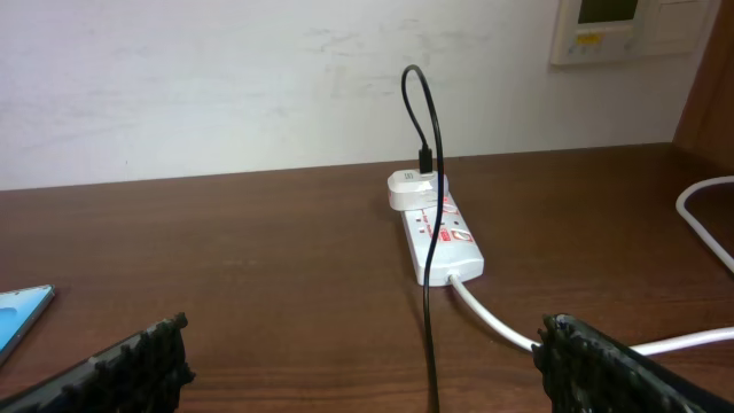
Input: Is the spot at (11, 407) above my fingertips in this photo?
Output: No.
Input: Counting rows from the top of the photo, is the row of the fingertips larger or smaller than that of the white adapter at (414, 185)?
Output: Larger.
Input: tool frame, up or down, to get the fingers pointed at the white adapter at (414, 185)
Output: Down.
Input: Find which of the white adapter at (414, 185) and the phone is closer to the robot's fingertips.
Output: The white adapter.
